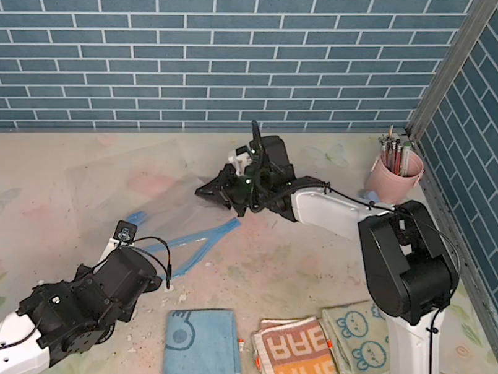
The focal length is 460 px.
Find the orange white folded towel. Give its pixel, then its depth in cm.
(296, 360), 82.7 cm
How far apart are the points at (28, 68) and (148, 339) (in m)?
0.70
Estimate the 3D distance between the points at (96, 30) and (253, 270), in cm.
63.6
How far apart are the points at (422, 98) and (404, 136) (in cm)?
12.5
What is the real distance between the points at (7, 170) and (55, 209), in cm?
18.4
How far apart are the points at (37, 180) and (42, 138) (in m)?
0.17
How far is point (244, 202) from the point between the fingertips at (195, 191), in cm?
12.8
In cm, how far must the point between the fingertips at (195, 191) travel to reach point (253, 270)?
20.9
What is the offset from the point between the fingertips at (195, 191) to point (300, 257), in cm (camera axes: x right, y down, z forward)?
23.1, 14.5, 2.0
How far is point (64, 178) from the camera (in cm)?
113.2
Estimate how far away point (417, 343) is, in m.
0.59
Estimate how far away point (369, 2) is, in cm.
99.0
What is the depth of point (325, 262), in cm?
100.4
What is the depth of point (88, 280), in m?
0.58
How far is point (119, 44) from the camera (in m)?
1.07
